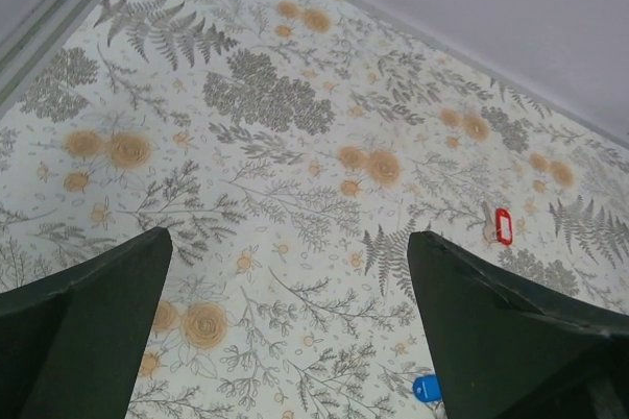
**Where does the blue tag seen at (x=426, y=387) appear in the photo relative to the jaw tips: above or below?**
below

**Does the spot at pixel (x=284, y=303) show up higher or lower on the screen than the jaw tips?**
lower

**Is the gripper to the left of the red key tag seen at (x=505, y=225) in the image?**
yep

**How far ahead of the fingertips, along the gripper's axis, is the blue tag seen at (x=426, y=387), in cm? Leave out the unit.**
2.1

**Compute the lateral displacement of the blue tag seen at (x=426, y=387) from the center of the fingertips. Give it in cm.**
right: 12.8

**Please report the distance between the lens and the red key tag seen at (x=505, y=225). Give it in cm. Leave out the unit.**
49.8

